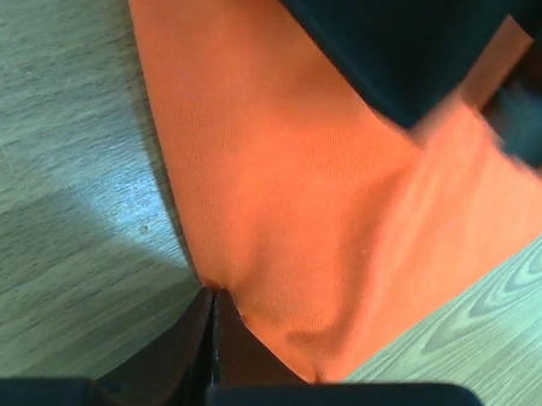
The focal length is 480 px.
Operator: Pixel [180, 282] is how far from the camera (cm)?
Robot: 14.4 cm.
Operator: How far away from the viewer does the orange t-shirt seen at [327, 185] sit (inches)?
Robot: 6.1 in.
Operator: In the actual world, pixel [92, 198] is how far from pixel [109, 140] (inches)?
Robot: 0.6 in.
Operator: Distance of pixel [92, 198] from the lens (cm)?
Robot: 12.3 cm.
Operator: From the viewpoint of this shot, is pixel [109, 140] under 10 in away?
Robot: Yes.
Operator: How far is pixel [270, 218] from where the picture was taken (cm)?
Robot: 14.9 cm.
